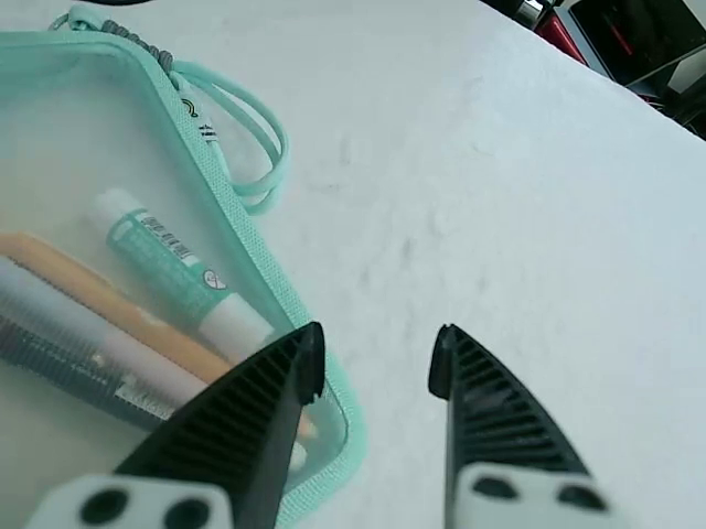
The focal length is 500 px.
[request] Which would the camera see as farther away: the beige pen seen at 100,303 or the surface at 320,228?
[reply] The surface at 320,228.
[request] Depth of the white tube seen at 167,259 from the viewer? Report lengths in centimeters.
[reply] 21.2 cm.
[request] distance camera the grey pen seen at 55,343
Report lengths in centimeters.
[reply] 18.1 cm.
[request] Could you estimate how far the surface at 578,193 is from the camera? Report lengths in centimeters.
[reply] 35.0 cm.
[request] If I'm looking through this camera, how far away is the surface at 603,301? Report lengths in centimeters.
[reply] 30.9 cm.
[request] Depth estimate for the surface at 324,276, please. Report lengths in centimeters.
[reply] 24.2 cm.
